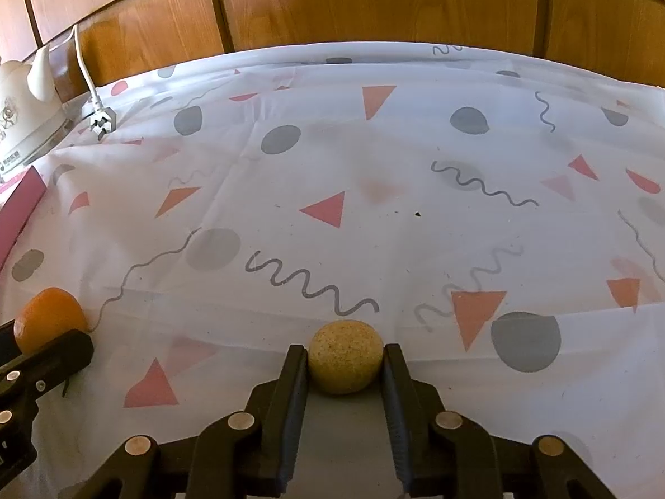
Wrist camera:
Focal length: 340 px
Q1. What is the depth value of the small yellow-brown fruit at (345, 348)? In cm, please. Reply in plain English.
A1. I'd say 10.9 centimetres.

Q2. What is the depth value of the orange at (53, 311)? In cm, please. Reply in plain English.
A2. I'd say 11.7 centimetres.

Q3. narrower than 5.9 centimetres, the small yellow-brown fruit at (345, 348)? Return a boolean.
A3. true

